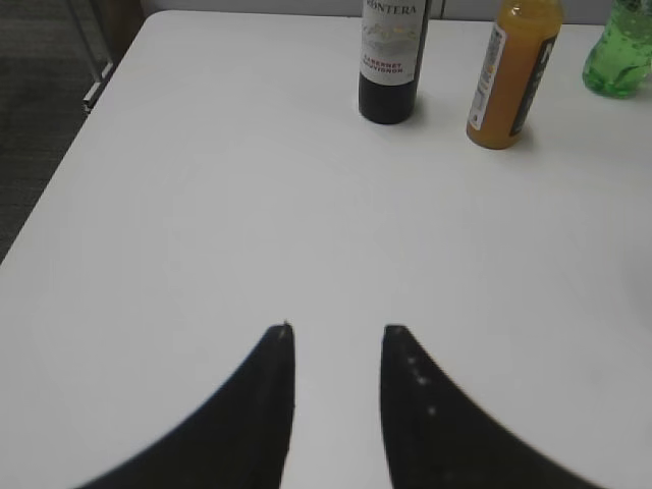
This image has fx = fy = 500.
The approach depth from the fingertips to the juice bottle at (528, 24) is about 0.31 m.
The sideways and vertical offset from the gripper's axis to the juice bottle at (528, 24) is 0.15 m right and 0.08 m up.
